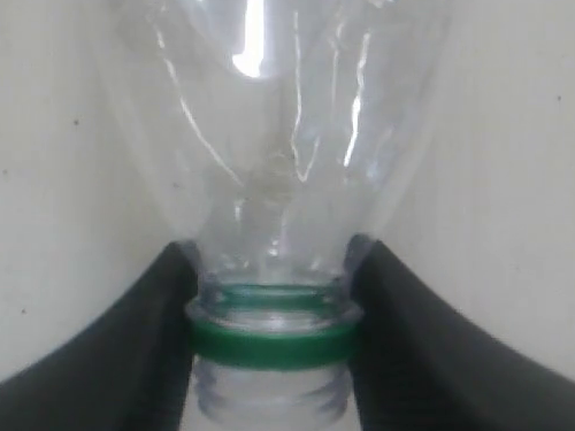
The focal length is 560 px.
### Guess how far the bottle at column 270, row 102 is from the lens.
About 0.138 m.

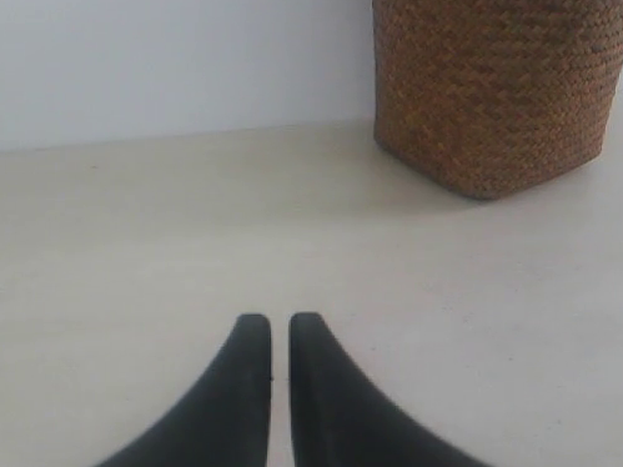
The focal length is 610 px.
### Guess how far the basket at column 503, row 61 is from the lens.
About 0.465 m.

